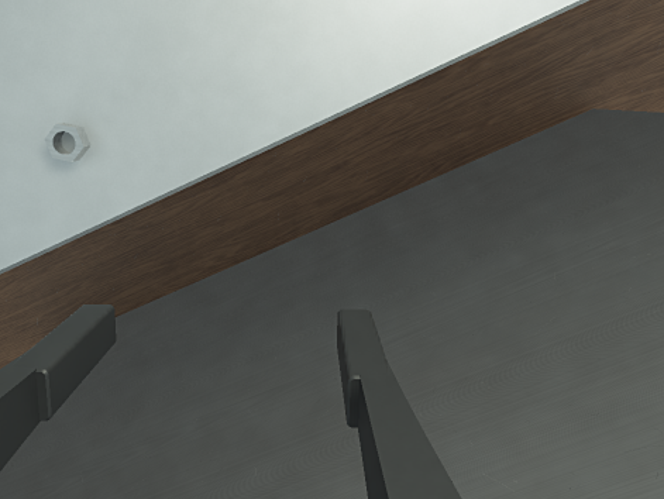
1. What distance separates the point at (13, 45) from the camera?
The camera is 23.4 centimetres from the point at (13, 45).
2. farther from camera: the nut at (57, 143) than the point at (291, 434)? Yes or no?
No.
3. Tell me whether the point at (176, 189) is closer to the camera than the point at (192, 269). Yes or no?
Yes.
